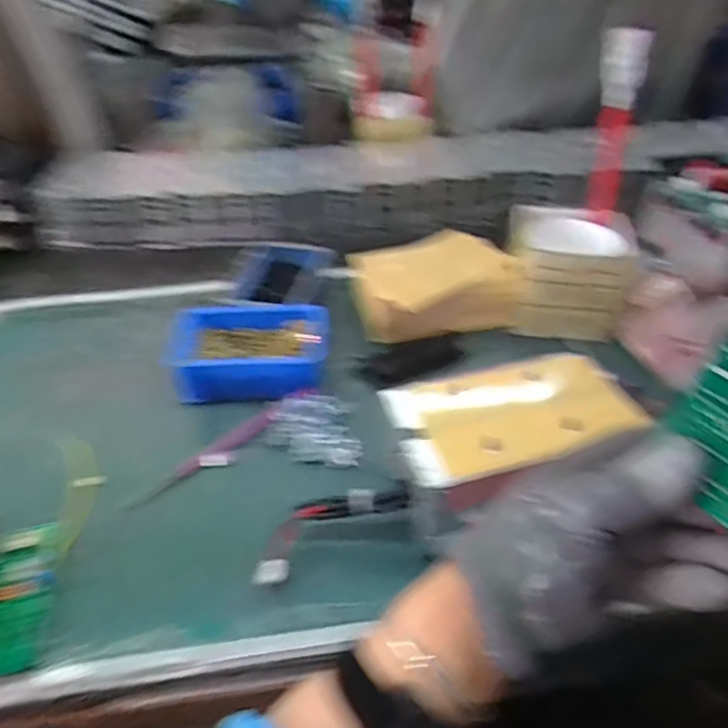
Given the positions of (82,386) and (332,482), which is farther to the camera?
(82,386)

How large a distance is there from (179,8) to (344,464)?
1.51m

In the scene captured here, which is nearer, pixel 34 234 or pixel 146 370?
pixel 146 370

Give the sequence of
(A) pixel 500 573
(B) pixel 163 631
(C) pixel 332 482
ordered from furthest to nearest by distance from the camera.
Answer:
(C) pixel 332 482, (B) pixel 163 631, (A) pixel 500 573

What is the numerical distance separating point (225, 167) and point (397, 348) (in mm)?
427

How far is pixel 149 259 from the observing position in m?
0.83

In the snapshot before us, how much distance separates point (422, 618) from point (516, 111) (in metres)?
1.04

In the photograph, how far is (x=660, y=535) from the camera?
0.922 feet

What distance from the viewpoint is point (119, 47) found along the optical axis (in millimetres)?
1579

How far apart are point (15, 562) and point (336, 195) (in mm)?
592

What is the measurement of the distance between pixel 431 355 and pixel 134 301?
377mm

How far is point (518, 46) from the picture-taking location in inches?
39.15

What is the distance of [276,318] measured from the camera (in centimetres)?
62.5

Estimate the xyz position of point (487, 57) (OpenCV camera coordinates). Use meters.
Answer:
(0.226, -0.563, 1.063)

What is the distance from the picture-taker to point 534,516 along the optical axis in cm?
25.8

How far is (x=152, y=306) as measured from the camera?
0.71m

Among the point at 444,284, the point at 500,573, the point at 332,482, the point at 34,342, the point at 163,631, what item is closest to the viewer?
the point at 500,573

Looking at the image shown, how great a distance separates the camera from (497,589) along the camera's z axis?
0.26 meters

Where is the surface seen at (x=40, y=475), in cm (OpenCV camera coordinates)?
(-29.1, 10.0, 52.1)

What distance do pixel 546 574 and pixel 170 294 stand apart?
58.9cm

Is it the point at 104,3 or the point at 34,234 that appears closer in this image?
the point at 34,234

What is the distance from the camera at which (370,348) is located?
0.67m

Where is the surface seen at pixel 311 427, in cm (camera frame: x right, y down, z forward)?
(-5.0, 6.1, 55.4)
